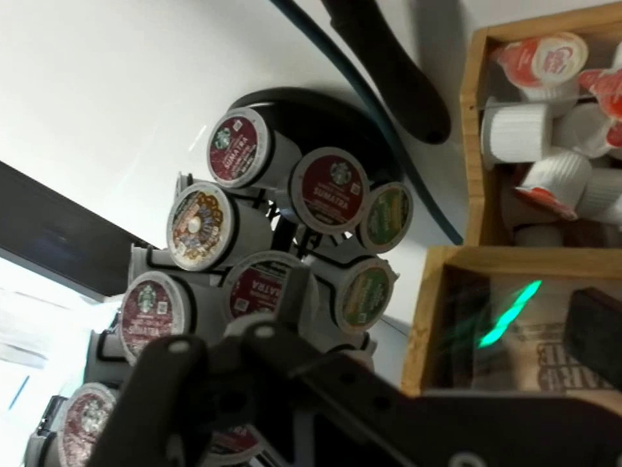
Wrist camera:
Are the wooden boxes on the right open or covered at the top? They are open at the top, with their contents visible.
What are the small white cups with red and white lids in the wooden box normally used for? Adding creamer to coffee
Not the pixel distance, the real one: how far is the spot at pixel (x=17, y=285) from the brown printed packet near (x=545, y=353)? Roughly 138.9 cm in a straight line.
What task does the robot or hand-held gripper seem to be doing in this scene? It seems to be reaching toward a rack of coffee pods, perhaps to pick up or place one.
